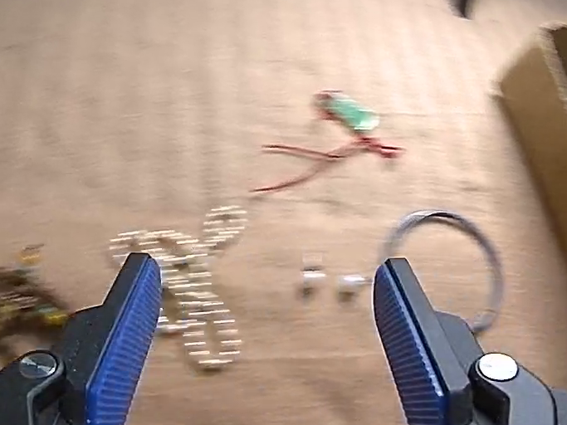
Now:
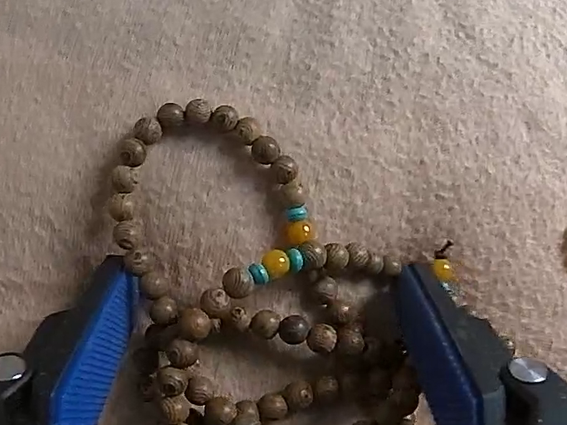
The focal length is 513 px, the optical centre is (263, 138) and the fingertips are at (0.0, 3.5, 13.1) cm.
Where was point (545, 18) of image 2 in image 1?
[109, 116]
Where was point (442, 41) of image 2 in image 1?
[32, 147]
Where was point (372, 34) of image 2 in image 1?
out of view
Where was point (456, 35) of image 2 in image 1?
[42, 142]
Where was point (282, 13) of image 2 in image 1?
out of view
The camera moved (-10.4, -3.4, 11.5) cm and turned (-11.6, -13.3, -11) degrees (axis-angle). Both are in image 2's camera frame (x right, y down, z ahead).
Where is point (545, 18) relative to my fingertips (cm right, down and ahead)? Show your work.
Same point in image 1: (109, 116)
Lens distortion: too large to triangulate
Depth ≈ 14.8 cm
Right of the camera ≈ 9.4 cm
Down from the camera ≈ -4.0 cm
From the fingertips = (right, down, depth) − fingertips = (9.4, -4.0, 14.8) − (0.0, 3.5, 13.1) = (9.4, -7.5, 1.7) cm
Between the fingers? no
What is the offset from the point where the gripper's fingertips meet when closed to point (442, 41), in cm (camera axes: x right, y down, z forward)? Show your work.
Same point in image 1: (32, 147)
Lens distortion: too large to triangulate
Depth ≈ 14.0 cm
Right of the camera ≈ 5.2 cm
Down from the camera ≈ -2.8 cm
From the fingertips = (right, down, depth) − fingertips = (5.2, -2.8, 14.0) − (0.0, 3.5, 13.1) = (5.2, -6.3, 0.9) cm
Between the fingers? no
